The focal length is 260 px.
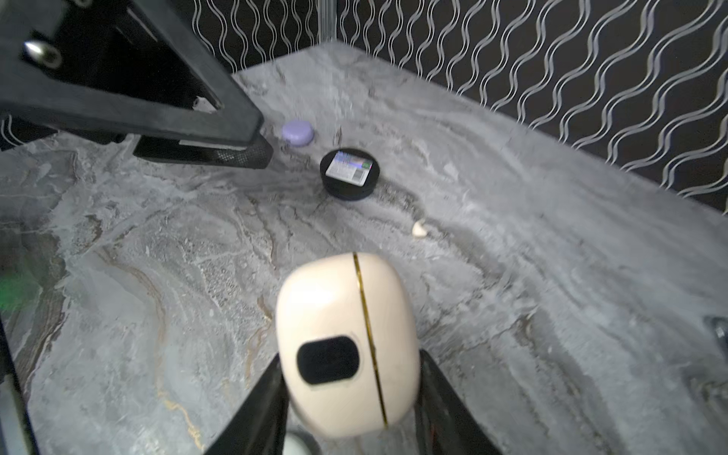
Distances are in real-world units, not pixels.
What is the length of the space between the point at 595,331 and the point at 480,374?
0.142 meters

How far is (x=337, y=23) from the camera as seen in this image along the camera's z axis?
696 millimetres

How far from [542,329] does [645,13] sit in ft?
1.503

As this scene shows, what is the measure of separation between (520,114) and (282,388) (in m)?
0.638

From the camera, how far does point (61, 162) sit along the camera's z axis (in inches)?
13.49

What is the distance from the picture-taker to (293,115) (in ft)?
1.483

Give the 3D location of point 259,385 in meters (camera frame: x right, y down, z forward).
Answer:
(-0.027, 0.045, 0.074)

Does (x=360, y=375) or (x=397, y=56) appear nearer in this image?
(x=360, y=375)

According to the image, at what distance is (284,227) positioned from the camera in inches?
12.18

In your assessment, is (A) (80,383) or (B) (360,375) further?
(A) (80,383)

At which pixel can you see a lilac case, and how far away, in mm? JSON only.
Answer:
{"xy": [297, 131], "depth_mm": 398}

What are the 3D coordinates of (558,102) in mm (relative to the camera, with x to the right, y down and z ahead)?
(389, -211, 478)

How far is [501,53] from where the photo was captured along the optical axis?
0.495 metres

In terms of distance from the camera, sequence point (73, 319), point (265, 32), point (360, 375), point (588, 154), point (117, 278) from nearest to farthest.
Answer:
point (360, 375) → point (73, 319) → point (117, 278) → point (588, 154) → point (265, 32)

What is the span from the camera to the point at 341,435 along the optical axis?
73 mm

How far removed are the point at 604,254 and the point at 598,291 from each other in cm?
6.2

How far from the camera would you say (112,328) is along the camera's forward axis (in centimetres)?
22.9

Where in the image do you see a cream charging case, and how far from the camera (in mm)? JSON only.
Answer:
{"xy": [347, 343], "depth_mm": 74}

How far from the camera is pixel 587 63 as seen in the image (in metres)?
0.428
